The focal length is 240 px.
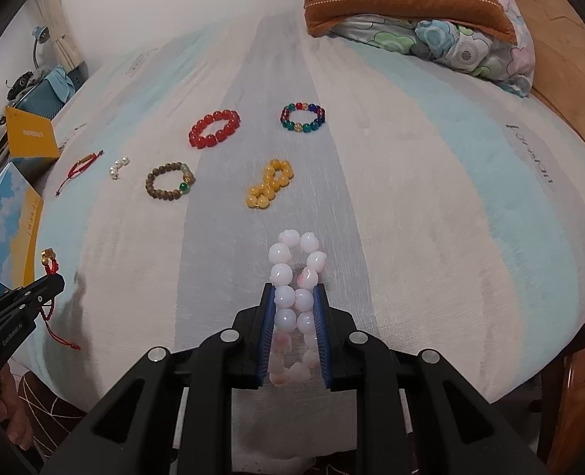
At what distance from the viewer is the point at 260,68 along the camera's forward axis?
0.408 metres

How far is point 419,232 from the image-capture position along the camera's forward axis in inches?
7.08

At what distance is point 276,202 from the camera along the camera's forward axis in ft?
0.675

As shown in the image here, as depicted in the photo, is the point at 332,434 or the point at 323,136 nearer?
the point at 332,434

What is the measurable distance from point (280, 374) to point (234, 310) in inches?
2.77

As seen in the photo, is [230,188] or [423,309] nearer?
[423,309]

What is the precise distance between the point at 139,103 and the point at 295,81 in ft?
1.179

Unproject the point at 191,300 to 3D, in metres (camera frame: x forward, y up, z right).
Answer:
(0.165, -0.048, -0.077)

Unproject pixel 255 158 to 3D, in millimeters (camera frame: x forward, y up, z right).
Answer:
(236, 82, -38)

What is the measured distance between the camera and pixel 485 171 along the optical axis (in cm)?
20.8

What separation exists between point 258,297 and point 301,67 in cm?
45.0

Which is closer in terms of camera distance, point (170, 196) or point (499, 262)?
point (499, 262)

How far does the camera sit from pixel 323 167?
0.224 m

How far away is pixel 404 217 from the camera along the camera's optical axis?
0.618ft

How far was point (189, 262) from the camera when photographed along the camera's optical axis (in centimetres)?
18.1

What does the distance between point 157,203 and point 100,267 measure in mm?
92

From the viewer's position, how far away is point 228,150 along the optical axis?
0.247m
